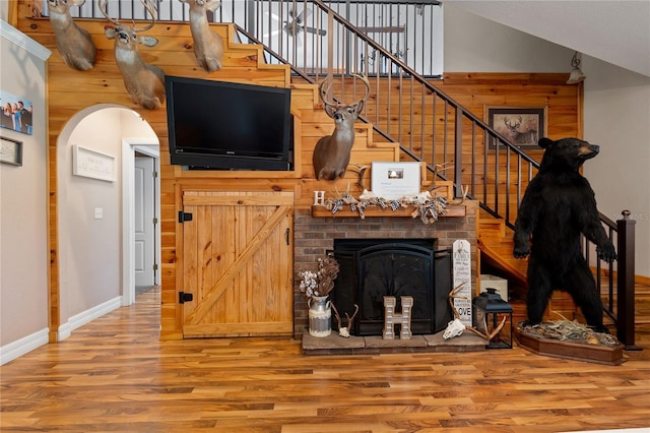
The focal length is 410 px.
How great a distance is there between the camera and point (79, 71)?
3.46m

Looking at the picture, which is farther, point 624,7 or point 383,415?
point 624,7

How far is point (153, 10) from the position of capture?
10.6ft

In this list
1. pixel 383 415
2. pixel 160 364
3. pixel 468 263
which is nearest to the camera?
pixel 383 415

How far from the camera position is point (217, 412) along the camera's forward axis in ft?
7.28

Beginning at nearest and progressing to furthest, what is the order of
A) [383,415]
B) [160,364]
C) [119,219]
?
[383,415] → [160,364] → [119,219]

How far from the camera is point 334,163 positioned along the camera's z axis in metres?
3.42

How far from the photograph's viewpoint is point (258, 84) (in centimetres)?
354

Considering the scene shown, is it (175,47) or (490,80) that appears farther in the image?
(490,80)

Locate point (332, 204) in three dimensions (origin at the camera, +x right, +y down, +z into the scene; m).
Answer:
(0.06, -0.10, 3.38)

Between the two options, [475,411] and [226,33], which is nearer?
[475,411]

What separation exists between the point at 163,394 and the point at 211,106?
2.10m

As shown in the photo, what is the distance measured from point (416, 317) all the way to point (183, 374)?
1.88m

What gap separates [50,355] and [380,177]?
3.01m

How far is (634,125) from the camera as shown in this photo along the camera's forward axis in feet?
14.5

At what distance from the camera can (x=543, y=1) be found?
319 centimetres

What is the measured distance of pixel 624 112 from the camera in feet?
15.0

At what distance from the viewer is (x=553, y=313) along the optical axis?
387 centimetres

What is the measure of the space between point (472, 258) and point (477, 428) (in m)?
1.77

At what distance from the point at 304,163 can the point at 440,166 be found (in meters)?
1.22

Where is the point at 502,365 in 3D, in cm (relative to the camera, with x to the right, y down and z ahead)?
(126, 106, 289)

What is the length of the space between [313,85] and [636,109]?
356cm

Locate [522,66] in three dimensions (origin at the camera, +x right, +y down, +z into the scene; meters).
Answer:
(2.50, -1.90, 5.15)
